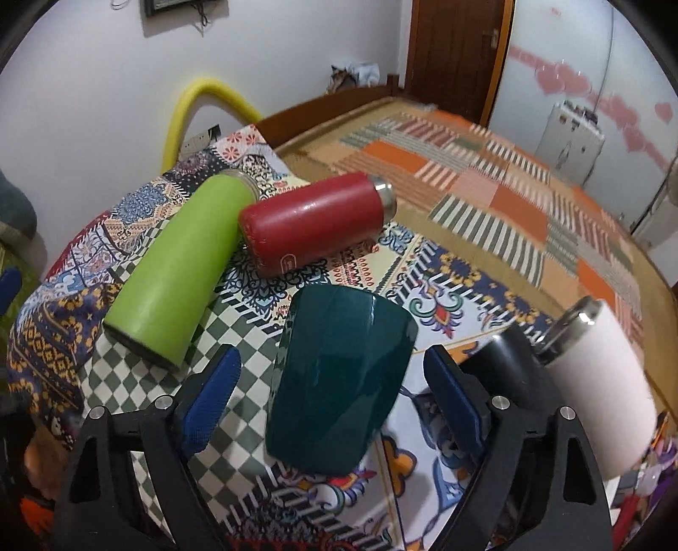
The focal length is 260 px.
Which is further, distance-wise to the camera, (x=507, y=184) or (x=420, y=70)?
(x=420, y=70)

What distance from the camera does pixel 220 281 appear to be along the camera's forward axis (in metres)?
0.21

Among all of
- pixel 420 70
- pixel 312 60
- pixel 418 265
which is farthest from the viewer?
pixel 420 70

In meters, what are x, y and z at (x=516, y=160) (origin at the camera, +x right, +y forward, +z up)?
(0.690, 0.719, 0.450)

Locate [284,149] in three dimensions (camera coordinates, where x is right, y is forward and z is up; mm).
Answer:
(-132, 673, 374)

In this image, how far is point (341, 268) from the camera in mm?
218

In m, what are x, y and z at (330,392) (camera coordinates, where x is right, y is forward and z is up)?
(0.000, 0.102, -0.046)

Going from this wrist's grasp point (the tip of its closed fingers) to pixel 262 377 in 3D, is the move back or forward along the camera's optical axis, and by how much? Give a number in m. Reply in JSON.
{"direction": "forward", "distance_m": 0.035}

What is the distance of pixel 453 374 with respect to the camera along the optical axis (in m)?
0.08

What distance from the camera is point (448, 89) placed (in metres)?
1.78

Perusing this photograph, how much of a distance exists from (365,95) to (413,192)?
621 mm

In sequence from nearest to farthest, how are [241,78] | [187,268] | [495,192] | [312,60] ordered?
[187,268], [495,192], [241,78], [312,60]

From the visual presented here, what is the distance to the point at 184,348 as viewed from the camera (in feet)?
0.50

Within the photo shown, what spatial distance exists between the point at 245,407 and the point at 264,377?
2.5 centimetres

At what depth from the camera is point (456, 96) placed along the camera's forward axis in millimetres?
1780

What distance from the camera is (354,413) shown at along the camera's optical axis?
0.10 m

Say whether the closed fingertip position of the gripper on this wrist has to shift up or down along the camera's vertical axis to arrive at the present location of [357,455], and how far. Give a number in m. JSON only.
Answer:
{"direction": "down", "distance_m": 0.043}

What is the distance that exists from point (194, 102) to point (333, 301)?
122.1cm

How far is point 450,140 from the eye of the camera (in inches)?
29.49

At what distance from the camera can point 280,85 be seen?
3.789 feet

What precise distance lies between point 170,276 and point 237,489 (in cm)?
14.3

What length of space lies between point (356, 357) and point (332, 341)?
0.040 feet

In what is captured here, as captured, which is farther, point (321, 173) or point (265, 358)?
point (321, 173)

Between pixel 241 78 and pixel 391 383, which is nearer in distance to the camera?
pixel 391 383

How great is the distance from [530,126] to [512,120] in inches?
5.29

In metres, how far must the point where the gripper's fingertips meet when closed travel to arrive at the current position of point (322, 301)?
0.03

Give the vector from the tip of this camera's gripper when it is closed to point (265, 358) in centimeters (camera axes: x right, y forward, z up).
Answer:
(-4.6, 4.3, -1.7)
